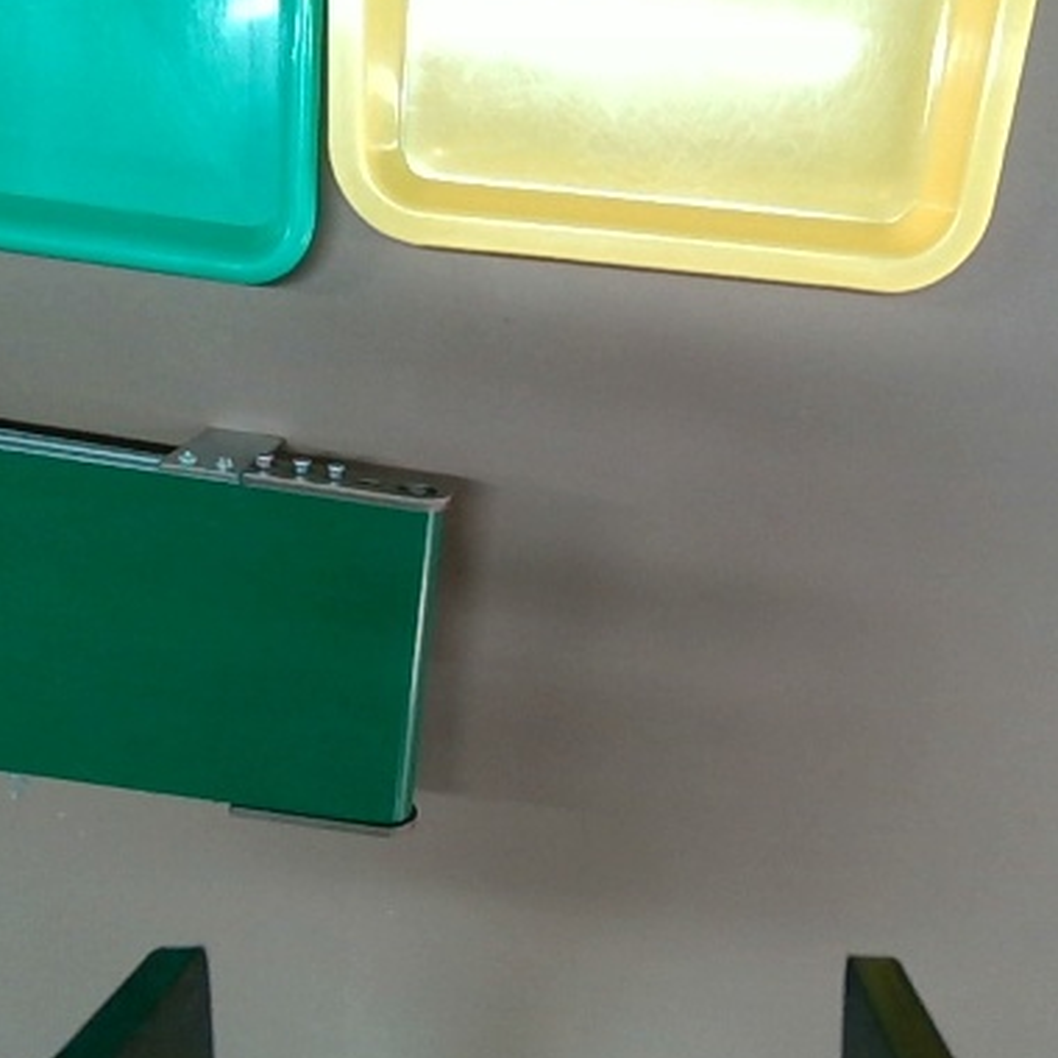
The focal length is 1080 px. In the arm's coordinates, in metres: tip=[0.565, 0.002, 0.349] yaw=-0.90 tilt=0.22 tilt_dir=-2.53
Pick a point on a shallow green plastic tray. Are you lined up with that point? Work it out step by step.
Shallow green plastic tray: pixel (48, 84)
Spot straight below the gripper: (585, 464)
Offset right in the image ~ -0.218 m
Offset up in the image ~ 0.163 m
Image right, in the arm's axes = (cos(yaw), sin(yaw)) = (cos(-0.90), sin(-0.90)) = (0.622, -0.783)
Image up, in the arm's axes = (-sin(yaw), cos(yaw)) = (0.783, 0.622)
Move = offset right * image right + offset up * image up = -0.218 * (0.622, -0.783) + 0.163 * (0.783, 0.622) = (-0.008, 0.272) m
Goal = tip + move = (0.565, 0.002) + (-0.008, 0.272) = (0.557, 0.274) m
Distance to move = sqrt((-0.008)**2 + 0.272**2) = 0.272 m
Lined up (within 0.02 m)? 0.272 >= 0.02, so no
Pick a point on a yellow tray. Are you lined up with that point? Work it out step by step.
Yellow tray: pixel (708, 96)
Spot straight below the gripper: (585, 464)
Offset right in the image ~ 0.053 m
Offset up in the image ~ 0.156 m
Image right, in the arm's axes = (cos(yaw), sin(yaw)) = (cos(-0.90), sin(-0.90)) = (0.622, -0.783)
Image up, in the arm's axes = (-sin(yaw), cos(yaw)) = (0.783, 0.622)
Move = offset right * image right + offset up * image up = 0.053 * (0.622, -0.783) + 0.156 * (0.783, 0.622) = (0.155, 0.056) m
Goal = tip + move = (0.565, 0.002) + (0.155, 0.056) = (0.720, 0.058) m
Distance to move = sqrt(0.155**2 + 0.056**2) = 0.165 m
Lined up (within 0.02 m)? 0.165 >= 0.02, so no
